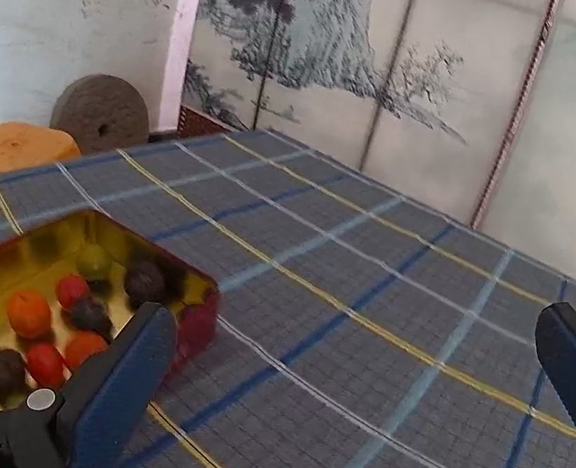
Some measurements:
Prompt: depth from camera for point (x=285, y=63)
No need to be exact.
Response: Roughly 147 centimeters.

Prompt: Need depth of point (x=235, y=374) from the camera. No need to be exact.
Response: Roughly 34 centimeters.

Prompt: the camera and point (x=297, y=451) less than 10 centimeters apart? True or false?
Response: False.

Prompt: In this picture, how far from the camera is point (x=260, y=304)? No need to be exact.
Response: Roughly 42 centimeters.

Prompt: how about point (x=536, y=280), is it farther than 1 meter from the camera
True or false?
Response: False.

